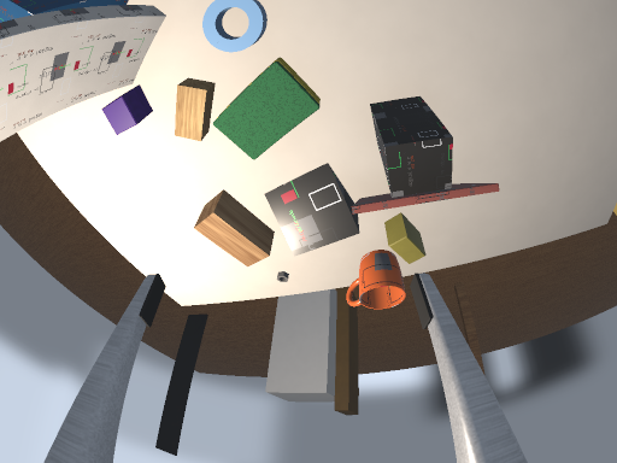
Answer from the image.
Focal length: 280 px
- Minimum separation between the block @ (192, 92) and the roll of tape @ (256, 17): 42mm
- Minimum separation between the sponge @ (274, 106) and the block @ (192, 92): 11mm
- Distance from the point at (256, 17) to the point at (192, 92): 97mm
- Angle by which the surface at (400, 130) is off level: 90°
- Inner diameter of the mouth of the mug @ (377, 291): 67mm
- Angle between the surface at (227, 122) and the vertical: 90°
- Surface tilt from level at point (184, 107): 0°
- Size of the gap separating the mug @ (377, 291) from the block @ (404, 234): 26mm
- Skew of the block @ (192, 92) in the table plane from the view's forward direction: 14°
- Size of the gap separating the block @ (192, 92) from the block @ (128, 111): 43mm
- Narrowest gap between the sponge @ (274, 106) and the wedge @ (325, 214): 57mm
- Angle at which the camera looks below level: 44°
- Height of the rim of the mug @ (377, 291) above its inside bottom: 66mm
